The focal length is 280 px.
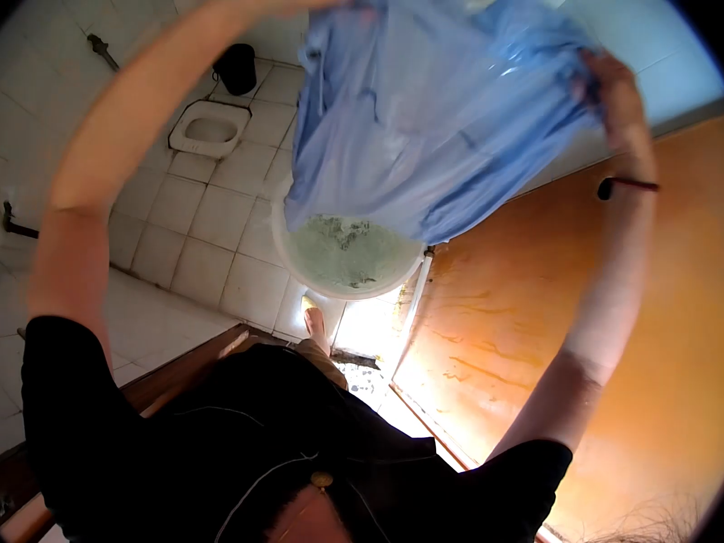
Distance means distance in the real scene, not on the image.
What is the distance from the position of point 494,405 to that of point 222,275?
50.23 inches

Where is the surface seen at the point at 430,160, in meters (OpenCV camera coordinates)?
(0.103, -0.164, 0.383)

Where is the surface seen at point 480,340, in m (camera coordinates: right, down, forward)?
(0.283, 0.160, 0.604)

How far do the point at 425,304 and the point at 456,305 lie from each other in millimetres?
205

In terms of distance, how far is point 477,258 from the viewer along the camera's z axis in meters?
0.760

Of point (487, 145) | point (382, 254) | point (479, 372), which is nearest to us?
point (487, 145)

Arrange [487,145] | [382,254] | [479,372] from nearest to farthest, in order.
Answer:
1. [487,145]
2. [479,372]
3. [382,254]

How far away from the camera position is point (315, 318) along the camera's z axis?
123.2 centimetres

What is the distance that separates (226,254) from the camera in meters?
1.278

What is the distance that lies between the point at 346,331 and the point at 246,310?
49.9 centimetres

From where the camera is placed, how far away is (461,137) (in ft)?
1.065

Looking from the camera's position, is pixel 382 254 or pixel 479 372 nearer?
pixel 479 372

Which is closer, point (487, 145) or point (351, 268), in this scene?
point (487, 145)

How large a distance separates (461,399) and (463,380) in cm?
5.0

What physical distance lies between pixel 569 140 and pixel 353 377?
124.7 cm

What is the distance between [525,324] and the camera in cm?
48.4

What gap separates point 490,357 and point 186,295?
4.437 ft

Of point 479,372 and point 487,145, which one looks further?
point 479,372

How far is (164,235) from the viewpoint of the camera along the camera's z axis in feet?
3.799

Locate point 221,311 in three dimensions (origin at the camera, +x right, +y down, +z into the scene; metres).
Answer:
(-0.694, 0.197, 1.245)

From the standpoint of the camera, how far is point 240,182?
4.200 ft

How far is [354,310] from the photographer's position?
1368mm

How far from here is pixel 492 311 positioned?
1.979ft
